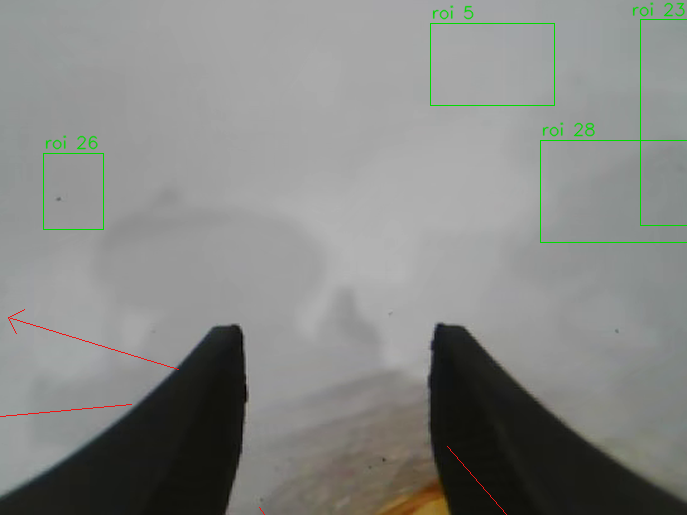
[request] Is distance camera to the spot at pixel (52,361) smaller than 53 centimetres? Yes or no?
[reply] yes
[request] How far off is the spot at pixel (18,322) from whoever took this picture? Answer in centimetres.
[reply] That's 25.6 centimetres.
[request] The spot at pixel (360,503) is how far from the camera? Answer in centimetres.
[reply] Looks like 25.6 centimetres.
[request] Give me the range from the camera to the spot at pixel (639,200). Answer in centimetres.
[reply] It's 27.4 centimetres away.
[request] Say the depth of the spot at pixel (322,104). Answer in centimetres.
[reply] That's 27.1 centimetres.
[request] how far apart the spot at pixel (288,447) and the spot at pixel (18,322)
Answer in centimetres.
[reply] Looks like 11.6 centimetres.
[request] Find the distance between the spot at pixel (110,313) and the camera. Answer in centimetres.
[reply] 25.8 centimetres, roughly.
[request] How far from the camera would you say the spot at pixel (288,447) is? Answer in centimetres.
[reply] Roughly 25.7 centimetres from the viewpoint.
